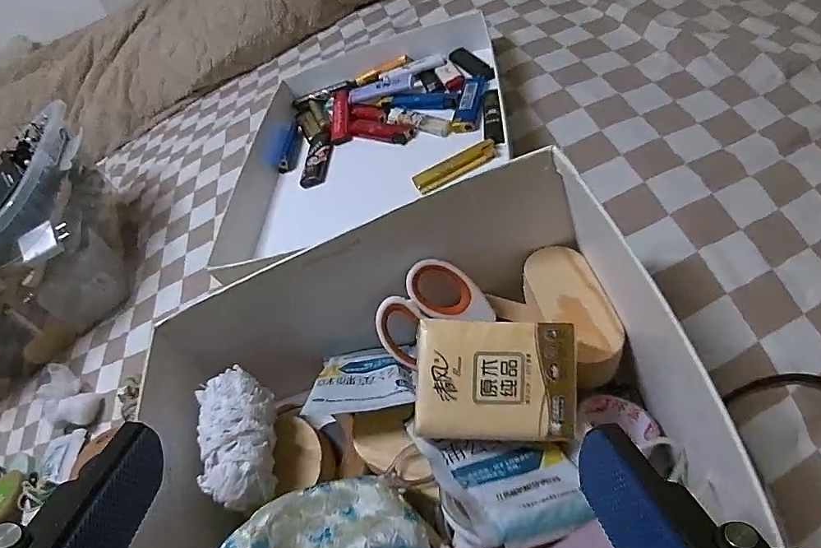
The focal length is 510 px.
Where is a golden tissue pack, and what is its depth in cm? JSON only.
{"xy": [489, 379], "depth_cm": 21.5}
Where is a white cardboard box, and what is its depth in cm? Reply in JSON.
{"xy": [269, 220], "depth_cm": 51.1}
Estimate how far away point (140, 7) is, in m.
0.837
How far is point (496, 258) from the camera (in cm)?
28.8
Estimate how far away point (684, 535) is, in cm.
6.5
